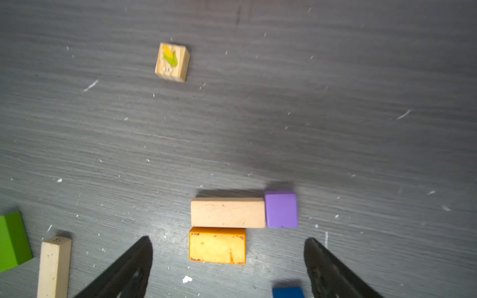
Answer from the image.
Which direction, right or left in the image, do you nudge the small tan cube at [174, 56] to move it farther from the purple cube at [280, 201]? left
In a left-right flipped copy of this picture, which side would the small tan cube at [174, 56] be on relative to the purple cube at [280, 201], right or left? right
